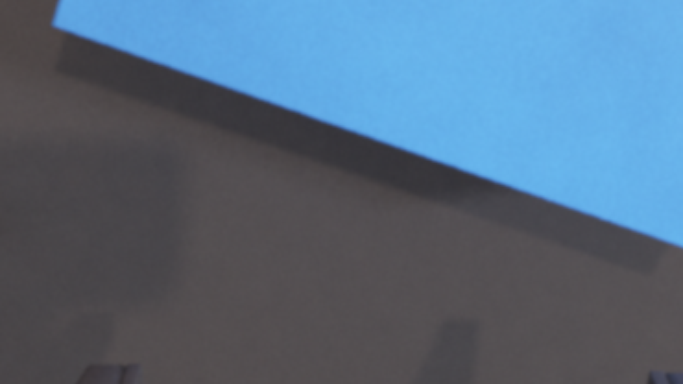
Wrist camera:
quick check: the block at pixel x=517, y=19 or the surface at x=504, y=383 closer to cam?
The block at pixel x=517, y=19.
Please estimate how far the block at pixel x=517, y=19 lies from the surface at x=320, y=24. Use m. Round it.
Approx. 0.03 metres.
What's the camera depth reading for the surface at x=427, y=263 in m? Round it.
Approx. 0.22 metres.
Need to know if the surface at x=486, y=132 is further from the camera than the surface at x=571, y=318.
Nope.
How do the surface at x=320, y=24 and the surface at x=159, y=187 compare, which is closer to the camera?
The surface at x=320, y=24.
